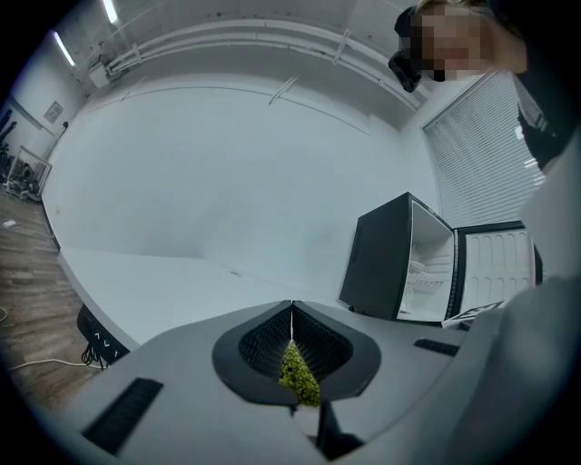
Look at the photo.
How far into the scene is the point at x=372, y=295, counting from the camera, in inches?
17.2 inches.
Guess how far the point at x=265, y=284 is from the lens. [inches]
The camera is 23.0 inches from the point at x=265, y=284.
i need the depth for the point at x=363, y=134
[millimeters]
Around 982 millimeters.
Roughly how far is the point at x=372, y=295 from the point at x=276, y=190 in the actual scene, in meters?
Around 0.687 meters, point to point.
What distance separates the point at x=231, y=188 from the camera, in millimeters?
About 715 millimeters.
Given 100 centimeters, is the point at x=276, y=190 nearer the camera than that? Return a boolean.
true
